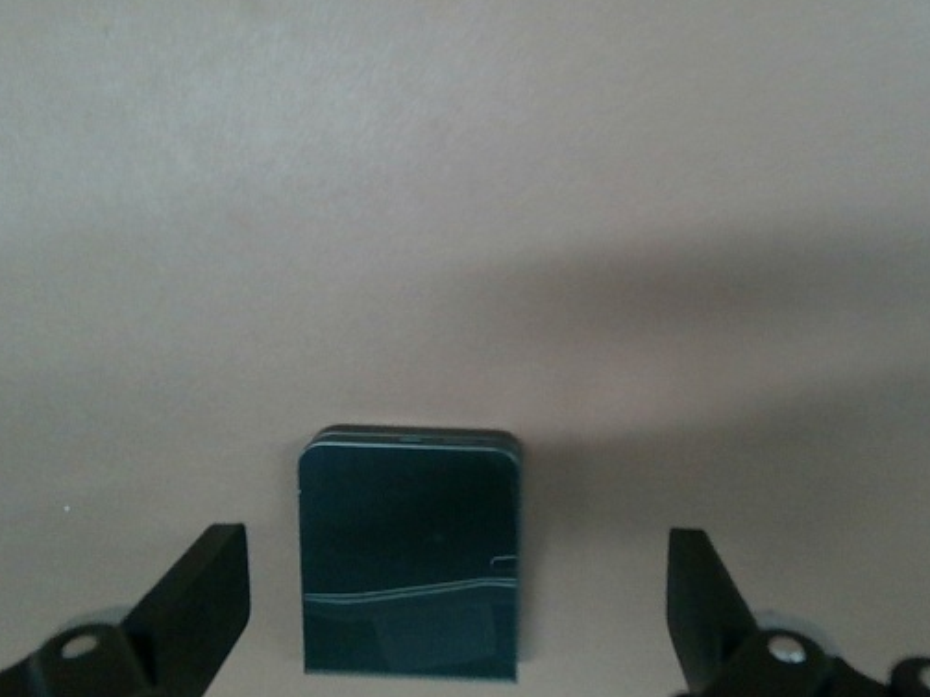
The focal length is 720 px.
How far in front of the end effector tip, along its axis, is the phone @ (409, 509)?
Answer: It's 6.2 centimeters.
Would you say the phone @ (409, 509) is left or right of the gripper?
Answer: The phone @ (409, 509)? left.
